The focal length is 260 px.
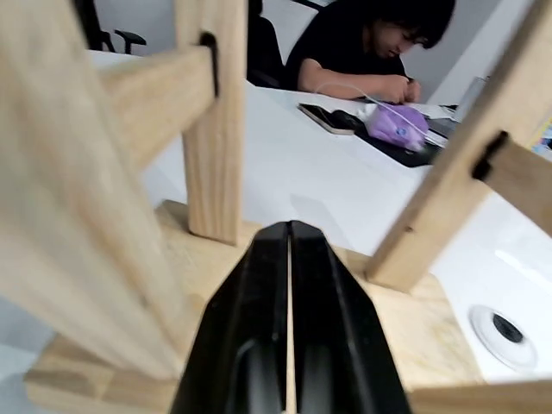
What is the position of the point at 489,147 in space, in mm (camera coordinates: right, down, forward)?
(115, -40, 143)

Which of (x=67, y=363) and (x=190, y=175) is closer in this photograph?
(x=67, y=363)

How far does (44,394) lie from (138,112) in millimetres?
125

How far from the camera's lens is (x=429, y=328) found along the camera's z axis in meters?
0.186

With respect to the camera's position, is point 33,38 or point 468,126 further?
point 468,126

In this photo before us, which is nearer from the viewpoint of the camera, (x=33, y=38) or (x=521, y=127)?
(x=33, y=38)

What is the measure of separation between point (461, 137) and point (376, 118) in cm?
46.5

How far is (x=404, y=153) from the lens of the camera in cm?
56.5

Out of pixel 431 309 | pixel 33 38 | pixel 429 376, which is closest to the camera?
pixel 33 38

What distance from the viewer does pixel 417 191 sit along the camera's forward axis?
170 millimetres

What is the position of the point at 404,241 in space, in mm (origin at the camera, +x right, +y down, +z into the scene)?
(85, 15, 179)

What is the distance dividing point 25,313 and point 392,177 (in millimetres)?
467

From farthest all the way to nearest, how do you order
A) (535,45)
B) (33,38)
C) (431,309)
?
1. (431,309)
2. (535,45)
3. (33,38)

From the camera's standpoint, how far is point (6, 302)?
144 mm

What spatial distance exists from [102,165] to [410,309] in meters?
0.208

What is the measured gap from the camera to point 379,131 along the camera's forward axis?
0.566 metres

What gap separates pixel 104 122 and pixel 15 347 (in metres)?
0.145

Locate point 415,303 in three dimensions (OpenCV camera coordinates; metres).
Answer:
(0.103, 0.064, 0.200)

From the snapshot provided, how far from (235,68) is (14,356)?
17.8 cm

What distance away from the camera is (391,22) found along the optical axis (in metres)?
0.793

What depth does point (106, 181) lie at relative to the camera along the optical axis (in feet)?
0.204

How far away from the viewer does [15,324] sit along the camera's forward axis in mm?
136

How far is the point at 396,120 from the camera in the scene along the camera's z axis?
558 millimetres
